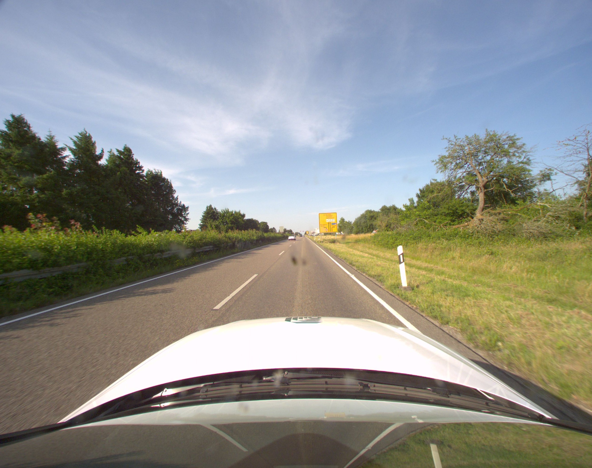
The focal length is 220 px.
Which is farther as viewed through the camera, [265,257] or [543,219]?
[543,219]

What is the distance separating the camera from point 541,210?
16.6 metres

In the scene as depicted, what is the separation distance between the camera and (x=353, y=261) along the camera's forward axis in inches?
495

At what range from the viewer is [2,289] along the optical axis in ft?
16.8

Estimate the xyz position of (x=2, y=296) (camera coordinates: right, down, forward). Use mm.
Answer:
(-6650, 1403, 4954)

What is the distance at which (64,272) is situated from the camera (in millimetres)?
6308

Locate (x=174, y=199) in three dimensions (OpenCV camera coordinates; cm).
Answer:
(-2618, -676, 4619)

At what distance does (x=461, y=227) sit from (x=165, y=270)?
2443 cm

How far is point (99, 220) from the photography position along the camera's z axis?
29534 millimetres

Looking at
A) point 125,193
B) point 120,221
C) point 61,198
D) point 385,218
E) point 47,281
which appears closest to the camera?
point 47,281

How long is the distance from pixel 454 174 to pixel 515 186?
5.77m

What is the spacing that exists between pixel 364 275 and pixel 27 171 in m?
32.4

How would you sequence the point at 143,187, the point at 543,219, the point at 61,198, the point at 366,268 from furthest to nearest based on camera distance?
the point at 143,187 > the point at 61,198 > the point at 543,219 > the point at 366,268

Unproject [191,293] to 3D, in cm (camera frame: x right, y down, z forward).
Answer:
(-289, 160, 585)

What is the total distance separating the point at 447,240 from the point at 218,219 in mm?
72037

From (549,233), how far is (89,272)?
24.2 m

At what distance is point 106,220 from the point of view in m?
28.0

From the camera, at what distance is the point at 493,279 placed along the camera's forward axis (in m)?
7.18

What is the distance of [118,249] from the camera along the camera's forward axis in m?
7.79

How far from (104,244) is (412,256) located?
14.4 meters

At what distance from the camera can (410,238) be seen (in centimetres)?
1884

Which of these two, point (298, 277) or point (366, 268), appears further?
point (366, 268)

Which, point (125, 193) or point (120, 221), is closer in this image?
point (120, 221)
